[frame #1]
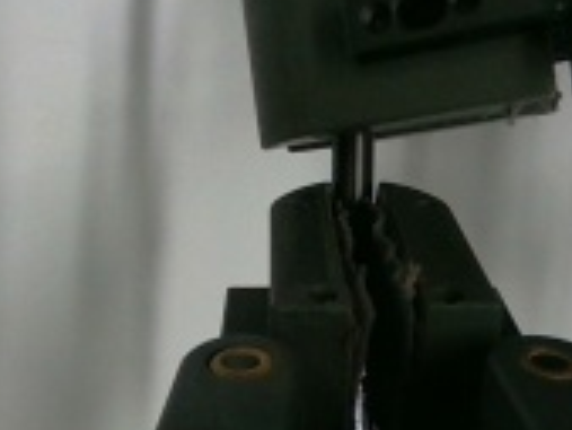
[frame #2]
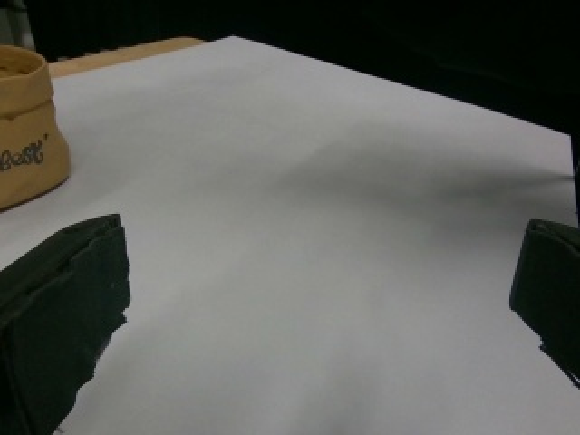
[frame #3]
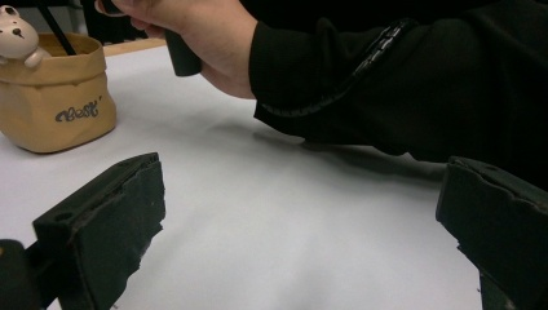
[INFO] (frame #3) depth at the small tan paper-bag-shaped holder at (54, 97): 0.21 m
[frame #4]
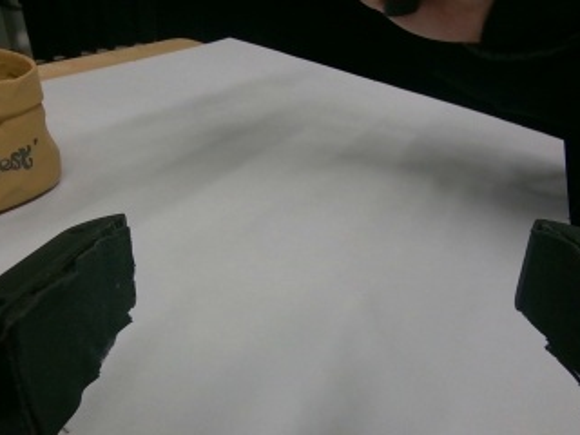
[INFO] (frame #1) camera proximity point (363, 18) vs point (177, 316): Point (363, 18)
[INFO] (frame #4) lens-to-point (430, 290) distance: 0.24 m
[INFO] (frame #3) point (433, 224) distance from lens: 0.24 m
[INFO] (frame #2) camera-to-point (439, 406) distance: 0.17 m
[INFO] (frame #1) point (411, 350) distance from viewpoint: 0.08 m
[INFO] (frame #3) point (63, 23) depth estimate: 1.36 m
